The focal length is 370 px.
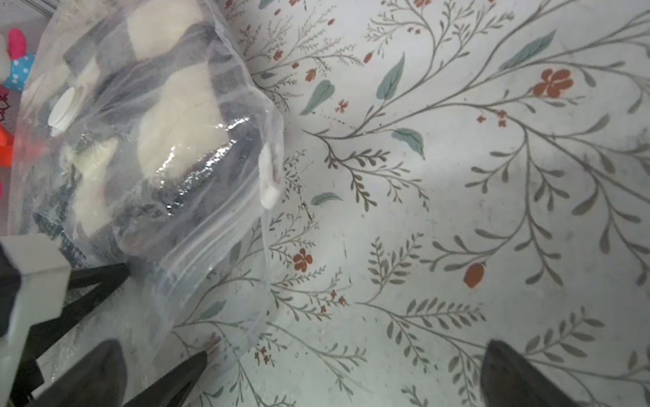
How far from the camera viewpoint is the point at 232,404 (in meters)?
0.239

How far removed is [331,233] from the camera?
0.762 ft

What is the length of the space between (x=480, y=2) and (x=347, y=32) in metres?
0.100

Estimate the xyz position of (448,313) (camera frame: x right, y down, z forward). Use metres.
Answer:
(0.056, 0.046, 0.180)

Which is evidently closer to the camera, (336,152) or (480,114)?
(480,114)

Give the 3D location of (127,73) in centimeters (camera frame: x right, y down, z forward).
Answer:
(-17.6, -10.8, 30.5)

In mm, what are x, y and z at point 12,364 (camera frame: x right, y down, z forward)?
(-149, 70, 175)

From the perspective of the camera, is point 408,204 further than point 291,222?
No

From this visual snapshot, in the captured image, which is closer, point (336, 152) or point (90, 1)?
point (336, 152)

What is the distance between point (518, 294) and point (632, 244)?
0.145 feet

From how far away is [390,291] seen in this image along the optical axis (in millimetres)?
200

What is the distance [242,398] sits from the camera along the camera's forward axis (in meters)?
0.235

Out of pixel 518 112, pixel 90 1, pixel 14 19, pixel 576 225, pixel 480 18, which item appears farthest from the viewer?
pixel 14 19

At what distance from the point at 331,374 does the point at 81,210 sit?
248 mm

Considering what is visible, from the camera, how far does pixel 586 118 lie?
168 mm

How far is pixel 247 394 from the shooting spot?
0.234 metres

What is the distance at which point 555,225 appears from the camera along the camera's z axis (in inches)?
6.49

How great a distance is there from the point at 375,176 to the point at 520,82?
3.51 inches

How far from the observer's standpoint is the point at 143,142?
0.863ft

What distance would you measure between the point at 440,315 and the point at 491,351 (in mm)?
83

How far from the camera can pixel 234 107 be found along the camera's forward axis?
0.218 meters

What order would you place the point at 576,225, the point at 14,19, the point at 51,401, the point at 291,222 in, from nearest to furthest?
the point at 51,401 < the point at 576,225 < the point at 291,222 < the point at 14,19

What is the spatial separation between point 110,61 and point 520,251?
0.357 metres
